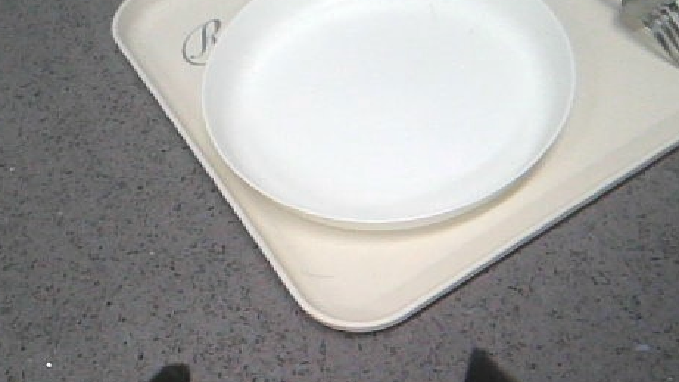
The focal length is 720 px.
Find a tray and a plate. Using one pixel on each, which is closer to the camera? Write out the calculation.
Tray: pixel (358, 280), depth ~ 31.9 cm
Plate: pixel (388, 86), depth ~ 37.6 cm
Depths: 31.9 < 37.6
Closer to the camera: tray
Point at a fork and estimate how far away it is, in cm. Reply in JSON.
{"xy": [650, 5], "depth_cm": 36.9}
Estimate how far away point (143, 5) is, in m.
0.43
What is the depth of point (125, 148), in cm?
38.0
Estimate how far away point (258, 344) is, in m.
0.31
